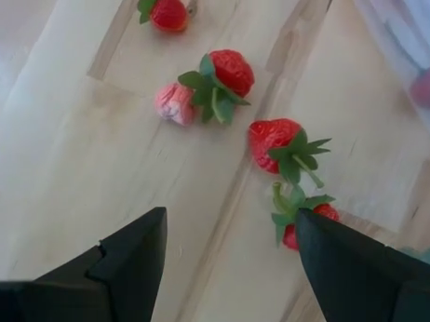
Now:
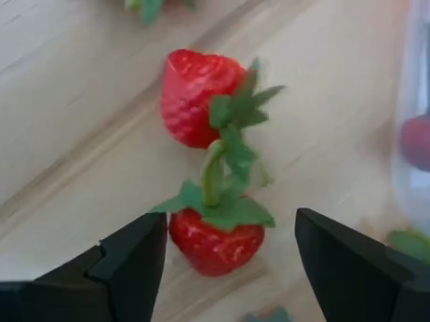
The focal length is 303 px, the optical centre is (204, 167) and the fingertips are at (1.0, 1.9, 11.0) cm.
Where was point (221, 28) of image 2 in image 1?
[265, 102]
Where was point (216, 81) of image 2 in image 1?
[280, 133]
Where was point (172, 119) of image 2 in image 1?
[262, 160]
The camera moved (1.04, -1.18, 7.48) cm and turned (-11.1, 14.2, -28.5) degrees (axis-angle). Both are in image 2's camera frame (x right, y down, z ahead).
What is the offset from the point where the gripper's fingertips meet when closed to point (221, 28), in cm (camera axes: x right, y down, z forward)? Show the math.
In image 1: (265, 102)
Lens distortion: small
With the camera's turn undone = (265, 102) rotated by (11.1, -14.2, 28.5) degrees = (232, 63)
Parallax in y = 63 - 28 = 35 px
Pixels from centre = 63 - 167 = -104 px
Depth = (focal length * move down - pixels from centre * move ahead) / parallax = (303 * (-1.18) - (-104) * 7.48) / 35 = (-357.54 - (-777.92)) / 35 = 420.38 / 35 = 12.0 cm
Right of the camera = (x - centre x) * depth / focal length = (221 - 204) * 12.0 / 303 = 0.7 cm
Down from the camera = (y - centre y) * depth / focal length = (28 - 167) * 12.0 / 303 = -5.5 cm
From the fingertips = (right, down, depth) - fingertips = (0.7, -5.5, 12.0) - (1.0, 1.9, 11.0) = (-0.3, -7.4, 1.0) cm
Is that point where the fingertips would close? no
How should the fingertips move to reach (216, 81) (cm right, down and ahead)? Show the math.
In image 1: (280, 133)
Lens distortion: small
With the camera's turn undone = (280, 133) rotated by (11.1, -14.2, 28.5) degrees = (228, 99)
Parallax in y = 99 - 81 = 18 px
Pixels from centre = 99 - 167 = -68 px
Depth = (focal length * move down - pixels from centre * move ahead) / parallax = (303 * (-1.18) - (-68) * 7.48) / 18 = (-357.54 - (-508.64)) / 18 = 151.1 / 18 = 8.4 cm
Right of the camera = (x - centre x) * depth / focal length = (216 - 204) * 8.4 / 303 = 0.3 cm
Down from the camera = (y - centre y) * depth / focal length = (81 - 167) * 8.4 / 303 = -2.4 cm
From the fingertips = (right, down, depth) - fingertips = (0.3, -2.4, 8.4) - (1.0, 1.9, 11.0) = (-0.7, -4.3, -2.6) cm
Is that point where the fingertips would close? no
